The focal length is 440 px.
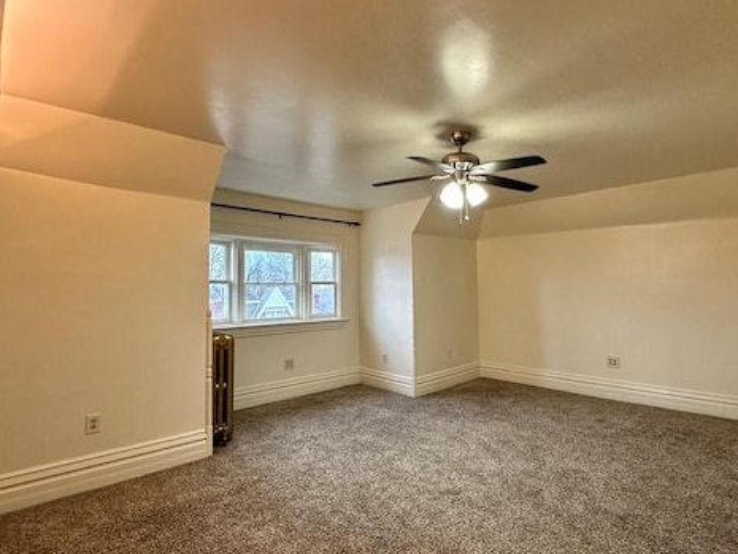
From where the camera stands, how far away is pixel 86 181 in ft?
9.27

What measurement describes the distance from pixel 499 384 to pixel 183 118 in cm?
435

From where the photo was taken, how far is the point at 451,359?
528cm

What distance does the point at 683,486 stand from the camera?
2.54 meters

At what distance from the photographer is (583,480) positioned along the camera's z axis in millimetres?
2680

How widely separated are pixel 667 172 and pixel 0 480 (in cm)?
508

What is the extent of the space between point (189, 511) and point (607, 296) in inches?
170

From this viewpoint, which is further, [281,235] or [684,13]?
[281,235]

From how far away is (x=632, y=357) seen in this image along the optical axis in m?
4.42

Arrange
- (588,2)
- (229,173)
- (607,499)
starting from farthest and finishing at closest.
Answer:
(229,173), (607,499), (588,2)

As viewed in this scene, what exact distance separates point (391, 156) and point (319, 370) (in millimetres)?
2780

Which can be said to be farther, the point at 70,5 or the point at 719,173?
the point at 719,173

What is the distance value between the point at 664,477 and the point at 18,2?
12.8 feet

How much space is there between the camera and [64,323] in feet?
9.03

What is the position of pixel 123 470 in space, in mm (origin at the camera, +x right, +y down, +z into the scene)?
(-1564, 1238, 2880)

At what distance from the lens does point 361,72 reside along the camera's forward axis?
2.01m

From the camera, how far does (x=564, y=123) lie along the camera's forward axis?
2.60 metres

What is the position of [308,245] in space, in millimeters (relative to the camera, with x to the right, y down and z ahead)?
(-682, -365, 5089)

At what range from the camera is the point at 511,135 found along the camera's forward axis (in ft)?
9.24

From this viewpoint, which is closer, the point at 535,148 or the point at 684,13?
the point at 684,13

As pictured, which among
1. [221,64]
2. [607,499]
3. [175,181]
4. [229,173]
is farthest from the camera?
[229,173]

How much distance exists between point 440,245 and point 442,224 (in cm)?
30

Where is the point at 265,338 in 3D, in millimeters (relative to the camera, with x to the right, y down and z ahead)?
(-1070, 650, 4653)
